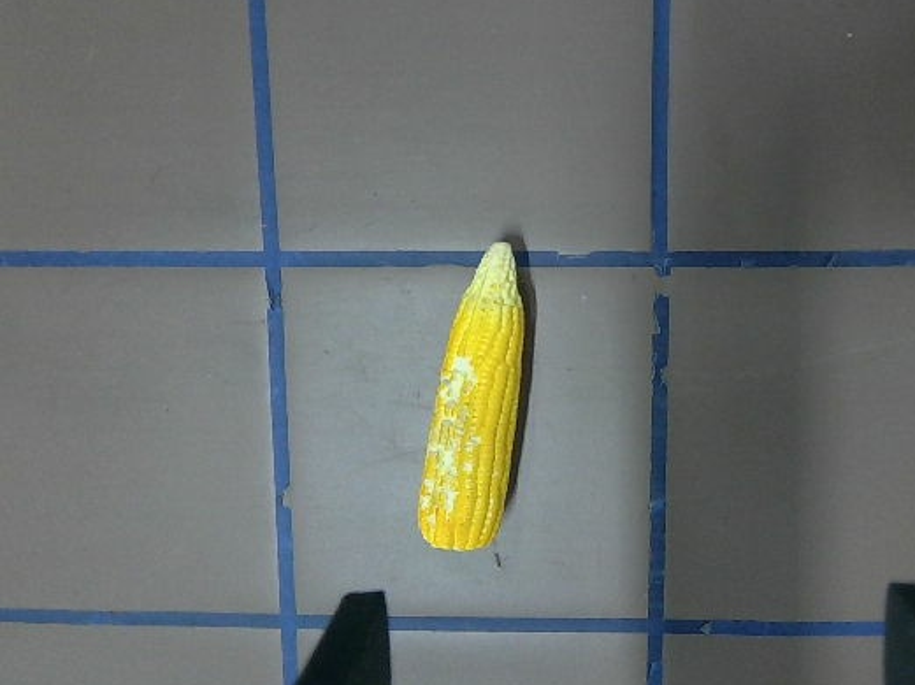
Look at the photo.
In image pixels, stepping by dx = x of the corn at (475, 429) minus x of the blue tape lines at (280, 418) moves you which way, right or left?
(A) left
(B) right
-> (B) right
If a detector's box slid from the corn at (475, 429) onto the blue tape lines at (280, 418) by mistake, did it slide left or right?
(A) left
(B) right
-> (A) left
